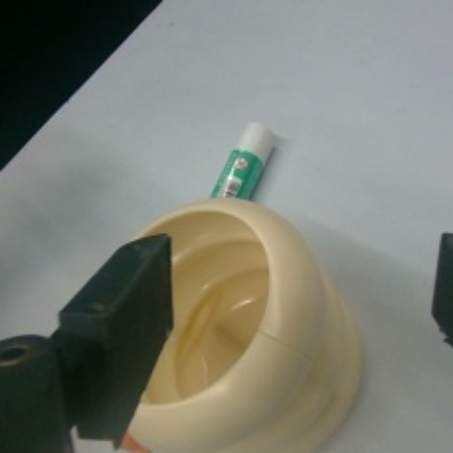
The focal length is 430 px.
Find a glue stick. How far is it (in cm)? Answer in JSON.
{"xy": [240, 177], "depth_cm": 29.4}
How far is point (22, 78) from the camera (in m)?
0.54
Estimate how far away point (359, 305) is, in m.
0.24
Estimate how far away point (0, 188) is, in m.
0.47
